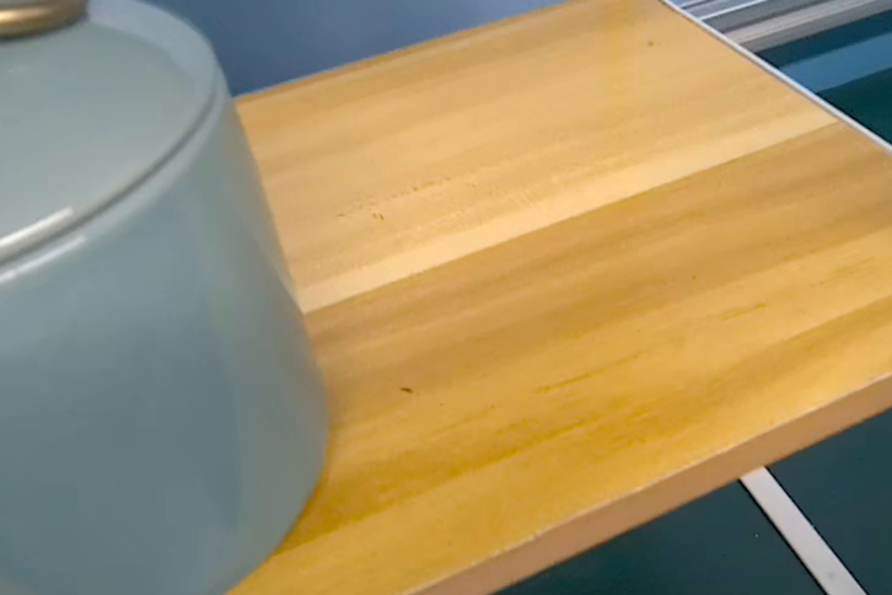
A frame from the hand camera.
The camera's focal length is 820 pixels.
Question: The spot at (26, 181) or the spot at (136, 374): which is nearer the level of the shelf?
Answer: The spot at (136, 374)

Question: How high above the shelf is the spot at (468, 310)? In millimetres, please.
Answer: About 0 mm

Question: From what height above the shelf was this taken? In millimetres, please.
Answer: About 129 mm

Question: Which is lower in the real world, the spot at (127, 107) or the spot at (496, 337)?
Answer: The spot at (496, 337)

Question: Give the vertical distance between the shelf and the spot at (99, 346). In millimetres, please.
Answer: About 62 mm

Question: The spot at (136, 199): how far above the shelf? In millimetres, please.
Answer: About 74 mm

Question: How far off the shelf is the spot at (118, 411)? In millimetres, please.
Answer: About 53 mm

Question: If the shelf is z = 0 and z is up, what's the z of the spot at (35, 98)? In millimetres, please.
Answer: About 84 mm

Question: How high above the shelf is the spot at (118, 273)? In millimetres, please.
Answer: About 68 mm

